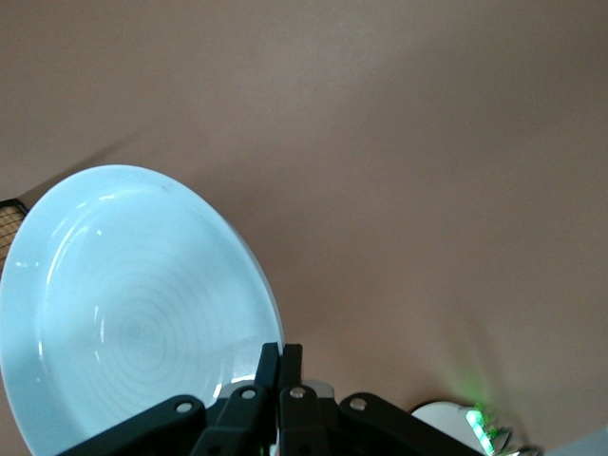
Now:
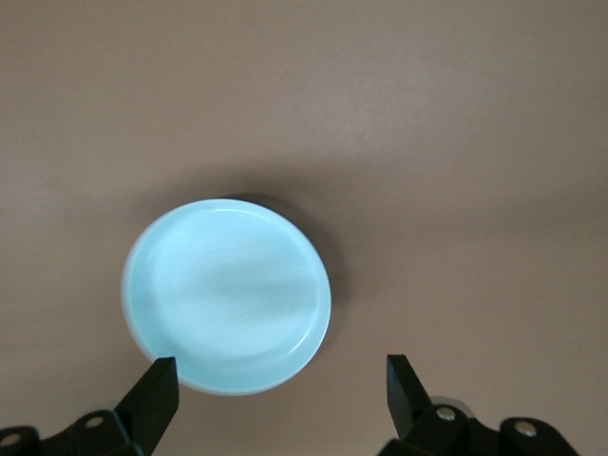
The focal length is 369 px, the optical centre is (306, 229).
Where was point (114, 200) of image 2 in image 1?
[237, 116]
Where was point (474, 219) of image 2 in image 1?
[449, 64]
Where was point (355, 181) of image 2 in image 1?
[376, 61]
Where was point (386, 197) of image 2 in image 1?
[396, 65]
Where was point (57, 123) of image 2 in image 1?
[192, 77]
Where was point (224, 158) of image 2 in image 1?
[297, 69]
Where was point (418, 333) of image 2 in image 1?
[435, 145]
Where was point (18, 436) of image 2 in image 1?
on the gripper
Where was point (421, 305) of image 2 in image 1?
[432, 126]
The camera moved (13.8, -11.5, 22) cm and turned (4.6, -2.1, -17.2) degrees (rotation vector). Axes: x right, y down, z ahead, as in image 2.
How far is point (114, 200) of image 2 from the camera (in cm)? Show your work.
In image 1: (237, 116)
Lens distortion: small
Corrected for the turn = (237, 116) rotated by (-4.6, 2.1, 17.2) degrees = (283, 135)
Parallax in x = 283 − 114 = 169 px
Pixels from centre = 283 − 306 = -23 px
Depth = (focal length × move right − pixels from centre × move ahead) ÷ parallax = (369 × 13.8 − (-23) × 22) ÷ 169 = (5092.2 − (-506)) ÷ 169 = 5598.2 ÷ 169 = 33.1 cm
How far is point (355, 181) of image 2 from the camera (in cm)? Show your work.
In image 1: (376, 61)
Lens distortion: small
Corrected for the turn = (376, 61) rotated by (-4.6, 2.1, 17.2) degrees = (429, 123)
Parallax in x = 429 − 355 = 74 px
Pixels from centre = 429 − 306 = 123 px
Depth = (focal length × move right − pixels from centre × move ahead) ÷ parallax = (369 × 13.8 − 123 × 22) ÷ 74 = (5092.2 − 2706) ÷ 74 = 2386.2 ÷ 74 = 32.2 cm
